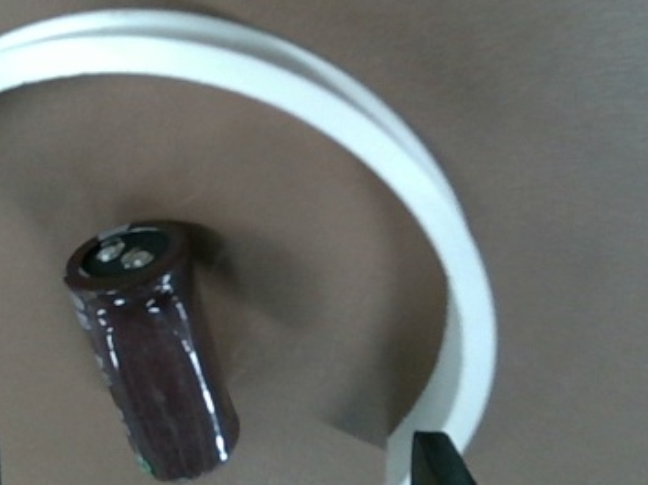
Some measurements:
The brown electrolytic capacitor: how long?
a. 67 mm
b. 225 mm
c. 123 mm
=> a
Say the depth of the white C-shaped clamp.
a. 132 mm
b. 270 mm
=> a
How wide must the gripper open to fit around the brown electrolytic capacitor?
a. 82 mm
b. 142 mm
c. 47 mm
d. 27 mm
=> d
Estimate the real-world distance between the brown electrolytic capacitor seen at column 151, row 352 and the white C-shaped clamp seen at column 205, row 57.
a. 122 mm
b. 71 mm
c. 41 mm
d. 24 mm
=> b
